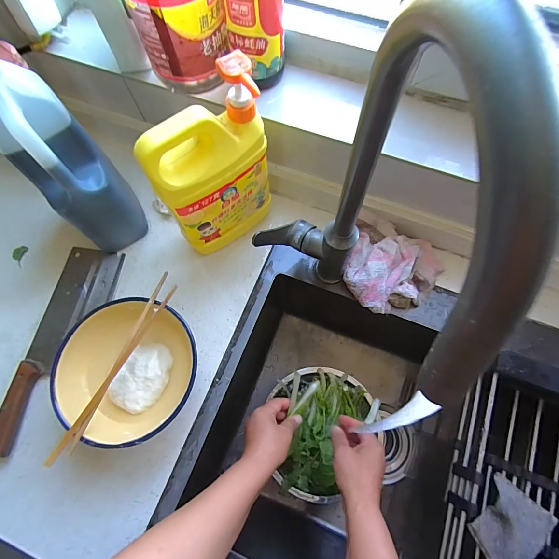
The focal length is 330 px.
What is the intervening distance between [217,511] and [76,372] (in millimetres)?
238

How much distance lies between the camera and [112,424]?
1.306 feet

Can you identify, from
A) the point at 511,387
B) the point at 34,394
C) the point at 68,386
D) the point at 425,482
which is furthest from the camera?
the point at 425,482

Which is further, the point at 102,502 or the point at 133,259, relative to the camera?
the point at 133,259

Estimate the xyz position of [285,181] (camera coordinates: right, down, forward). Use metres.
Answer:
(0.009, -0.160, 0.533)

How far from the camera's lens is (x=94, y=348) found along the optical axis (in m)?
0.421

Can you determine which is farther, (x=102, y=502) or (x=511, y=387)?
(x=511, y=387)

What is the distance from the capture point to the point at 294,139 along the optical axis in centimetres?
48.7

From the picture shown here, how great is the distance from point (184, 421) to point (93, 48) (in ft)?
1.913

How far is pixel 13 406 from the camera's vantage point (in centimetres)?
43.7

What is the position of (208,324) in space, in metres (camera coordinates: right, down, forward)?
(-0.105, 0.066, 0.481)

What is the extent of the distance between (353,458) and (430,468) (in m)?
0.370

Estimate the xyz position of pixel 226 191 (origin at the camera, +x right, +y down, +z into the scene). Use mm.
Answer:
(-65, -108, 400)

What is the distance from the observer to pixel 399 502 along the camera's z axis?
2.204 ft

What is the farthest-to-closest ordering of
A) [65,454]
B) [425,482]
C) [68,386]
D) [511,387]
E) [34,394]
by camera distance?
1. [425,482]
2. [511,387]
3. [34,394]
4. [68,386]
5. [65,454]

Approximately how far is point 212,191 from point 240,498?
35.1 centimetres

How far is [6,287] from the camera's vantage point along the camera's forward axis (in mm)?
501

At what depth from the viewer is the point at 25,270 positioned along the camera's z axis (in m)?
0.514

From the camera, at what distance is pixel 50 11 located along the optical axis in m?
0.461

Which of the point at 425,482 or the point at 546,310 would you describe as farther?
the point at 425,482

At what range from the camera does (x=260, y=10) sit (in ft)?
1.169

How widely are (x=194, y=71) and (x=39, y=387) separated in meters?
0.472

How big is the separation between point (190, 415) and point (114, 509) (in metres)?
0.140
